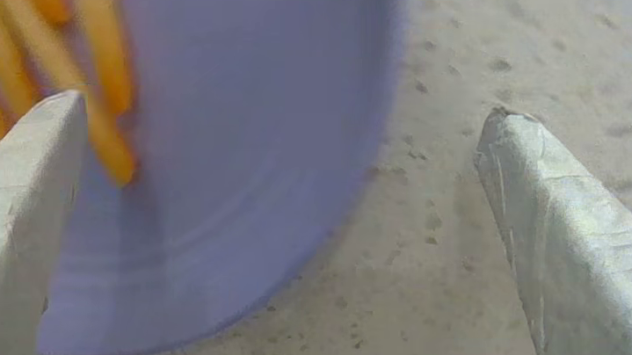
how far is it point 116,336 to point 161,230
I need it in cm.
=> 3.4 centimeters
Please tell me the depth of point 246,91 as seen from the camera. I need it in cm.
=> 14.5 centimeters
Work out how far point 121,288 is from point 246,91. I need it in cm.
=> 7.0 centimeters
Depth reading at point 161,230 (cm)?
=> 16.1 centimeters
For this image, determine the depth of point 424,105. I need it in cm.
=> 14.5 centimeters
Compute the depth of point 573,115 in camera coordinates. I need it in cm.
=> 14.1 centimeters
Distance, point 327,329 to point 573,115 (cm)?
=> 9.0 centimeters
